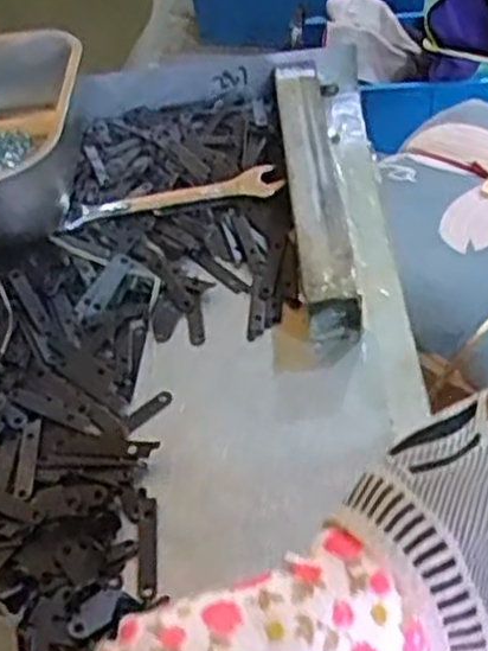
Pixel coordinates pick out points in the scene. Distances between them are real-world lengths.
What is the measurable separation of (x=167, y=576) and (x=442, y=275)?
53.8 centimetres

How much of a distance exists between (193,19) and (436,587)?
7.880 ft

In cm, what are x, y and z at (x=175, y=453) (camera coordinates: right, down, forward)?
(-3.2, 6.2, 43.5)

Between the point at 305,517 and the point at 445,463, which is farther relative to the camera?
the point at 305,517

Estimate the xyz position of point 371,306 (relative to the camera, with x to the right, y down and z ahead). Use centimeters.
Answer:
(7.0, -1.0, 49.0)

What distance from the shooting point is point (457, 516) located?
294 millimetres

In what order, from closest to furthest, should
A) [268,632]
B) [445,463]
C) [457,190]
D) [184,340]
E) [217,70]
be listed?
[268,632]
[445,463]
[184,340]
[217,70]
[457,190]

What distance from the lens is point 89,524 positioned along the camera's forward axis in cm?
40.6

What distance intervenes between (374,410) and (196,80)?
1.024 ft

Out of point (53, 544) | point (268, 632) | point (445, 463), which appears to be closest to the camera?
point (268, 632)

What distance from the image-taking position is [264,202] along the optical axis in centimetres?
56.0

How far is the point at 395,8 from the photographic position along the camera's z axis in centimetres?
197.8

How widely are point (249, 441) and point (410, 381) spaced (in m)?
0.087

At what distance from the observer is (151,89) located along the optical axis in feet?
2.137

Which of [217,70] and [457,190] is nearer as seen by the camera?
[217,70]

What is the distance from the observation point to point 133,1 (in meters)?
1.649

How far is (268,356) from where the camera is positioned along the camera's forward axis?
481mm

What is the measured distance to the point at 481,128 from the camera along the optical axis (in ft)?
3.318

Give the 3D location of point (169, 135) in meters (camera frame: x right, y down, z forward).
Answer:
(-0.051, -0.131, 0.623)

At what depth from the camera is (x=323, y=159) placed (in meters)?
0.548

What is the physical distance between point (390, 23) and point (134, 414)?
1.643 m

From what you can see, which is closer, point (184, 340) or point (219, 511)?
point (219, 511)

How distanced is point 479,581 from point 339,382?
184mm
